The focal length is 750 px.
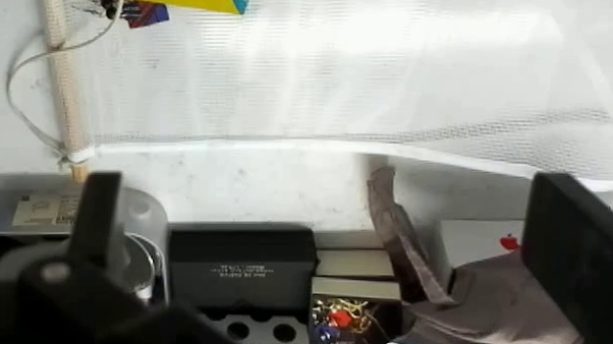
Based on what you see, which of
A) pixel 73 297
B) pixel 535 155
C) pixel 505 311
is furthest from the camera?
pixel 535 155

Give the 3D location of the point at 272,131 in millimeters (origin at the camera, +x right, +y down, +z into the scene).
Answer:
(-26, -30, 549)

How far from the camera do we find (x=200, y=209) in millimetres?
596

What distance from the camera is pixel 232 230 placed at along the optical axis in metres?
0.609

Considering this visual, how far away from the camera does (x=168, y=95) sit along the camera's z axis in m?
0.520

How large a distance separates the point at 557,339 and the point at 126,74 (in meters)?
0.321

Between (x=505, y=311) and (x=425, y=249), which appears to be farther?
(x=425, y=249)

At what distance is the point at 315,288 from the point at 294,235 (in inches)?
1.74

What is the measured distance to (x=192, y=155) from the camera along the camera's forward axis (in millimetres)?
559

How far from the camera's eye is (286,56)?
0.506 meters

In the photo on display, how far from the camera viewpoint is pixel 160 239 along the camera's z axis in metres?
0.570

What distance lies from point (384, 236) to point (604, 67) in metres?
0.196

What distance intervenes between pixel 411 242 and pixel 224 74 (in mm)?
188

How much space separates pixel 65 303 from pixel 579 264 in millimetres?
95

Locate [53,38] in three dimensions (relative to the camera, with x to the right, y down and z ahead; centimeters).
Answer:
(-17.0, -9.0, 47.9)

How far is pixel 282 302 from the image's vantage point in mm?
609

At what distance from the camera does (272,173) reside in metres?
0.576

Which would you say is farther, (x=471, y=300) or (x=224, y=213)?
(x=224, y=213)

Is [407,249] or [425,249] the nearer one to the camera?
[407,249]

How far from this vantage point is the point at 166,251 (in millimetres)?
586

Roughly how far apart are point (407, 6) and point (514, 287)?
19.6 cm

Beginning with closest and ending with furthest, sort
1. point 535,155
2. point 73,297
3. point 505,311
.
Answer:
point 73,297
point 505,311
point 535,155

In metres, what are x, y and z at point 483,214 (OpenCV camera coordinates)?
(0.134, 0.032, 0.619)
